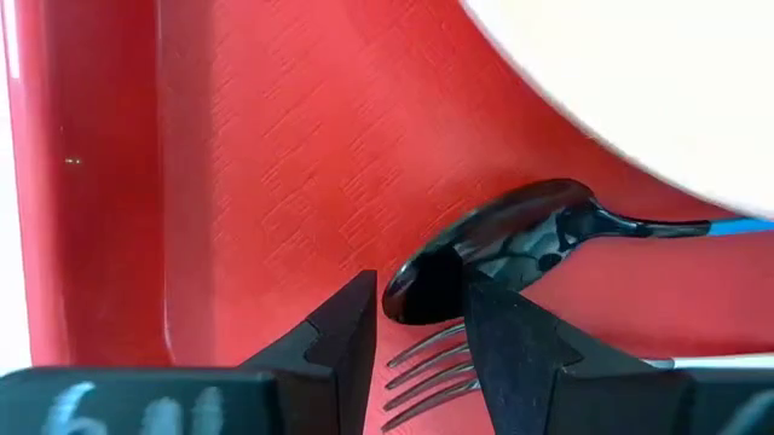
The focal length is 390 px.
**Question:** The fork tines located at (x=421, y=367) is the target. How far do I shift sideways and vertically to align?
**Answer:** left 0.1 centimeters; down 2.5 centimeters

